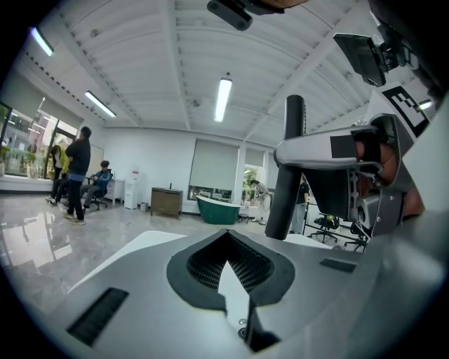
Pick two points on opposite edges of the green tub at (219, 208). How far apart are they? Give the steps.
Physical size: about 105.9 cm
Edge pixels: (198, 208), (237, 217)
Size in the image = sqrt((237 - 198)^2 + (217 - 208)^2) = 40 px
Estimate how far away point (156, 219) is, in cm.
220.3
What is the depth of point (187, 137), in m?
3.230
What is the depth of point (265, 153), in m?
3.795
